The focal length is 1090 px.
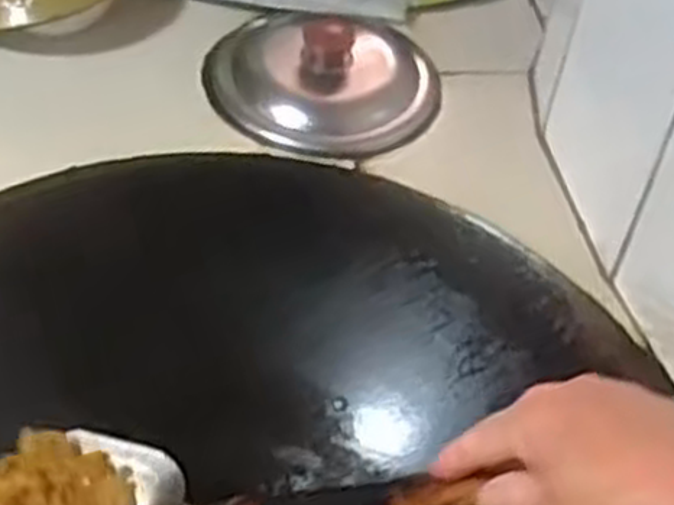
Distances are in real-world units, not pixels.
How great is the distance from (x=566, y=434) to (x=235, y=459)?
40.7cm

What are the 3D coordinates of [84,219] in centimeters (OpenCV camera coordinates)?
(-18.1, -2.4, 78.2)

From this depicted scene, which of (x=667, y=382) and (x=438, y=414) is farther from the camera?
(x=438, y=414)

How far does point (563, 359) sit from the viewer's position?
0.75 meters

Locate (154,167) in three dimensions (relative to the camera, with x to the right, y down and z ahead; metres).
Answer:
(-0.134, -0.063, 0.798)

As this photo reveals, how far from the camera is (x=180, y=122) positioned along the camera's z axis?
2.698ft

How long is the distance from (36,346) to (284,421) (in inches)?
7.25

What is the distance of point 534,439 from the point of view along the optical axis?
44.5 centimetres

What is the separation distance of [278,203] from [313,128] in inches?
3.31

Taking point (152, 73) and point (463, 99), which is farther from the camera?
point (463, 99)

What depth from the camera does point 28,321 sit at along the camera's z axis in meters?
0.76

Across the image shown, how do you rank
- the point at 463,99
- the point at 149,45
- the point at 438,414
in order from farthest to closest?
the point at 463,99 > the point at 149,45 > the point at 438,414

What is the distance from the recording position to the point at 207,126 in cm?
82.4

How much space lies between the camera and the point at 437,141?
104.6cm

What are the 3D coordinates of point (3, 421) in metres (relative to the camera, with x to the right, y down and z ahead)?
(-0.224, 0.113, 0.742)

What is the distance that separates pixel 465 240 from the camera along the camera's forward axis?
78.6 cm

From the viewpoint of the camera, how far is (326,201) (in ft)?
2.65

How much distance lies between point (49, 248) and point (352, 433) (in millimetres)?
253

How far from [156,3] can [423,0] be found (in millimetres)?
232

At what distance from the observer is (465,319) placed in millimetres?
791

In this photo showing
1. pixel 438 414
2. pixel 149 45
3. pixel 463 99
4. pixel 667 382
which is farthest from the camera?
pixel 463 99

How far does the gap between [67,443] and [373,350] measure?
0.23 metres

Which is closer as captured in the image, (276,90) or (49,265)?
(49,265)
